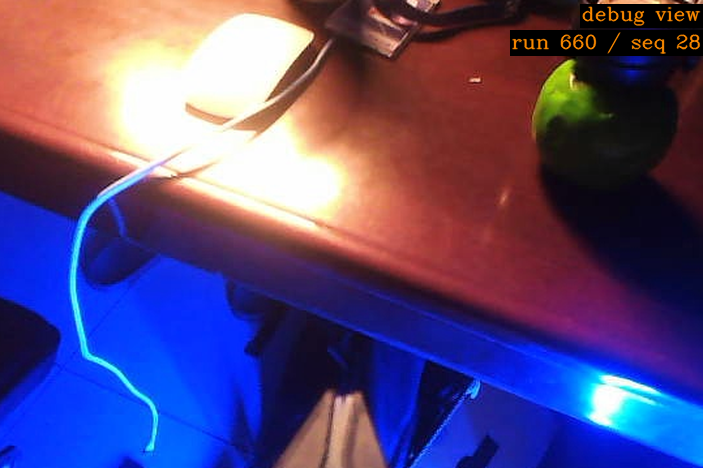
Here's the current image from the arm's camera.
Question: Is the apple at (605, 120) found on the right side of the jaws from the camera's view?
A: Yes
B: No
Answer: A

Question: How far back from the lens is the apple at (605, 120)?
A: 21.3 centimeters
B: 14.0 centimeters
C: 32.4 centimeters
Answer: C

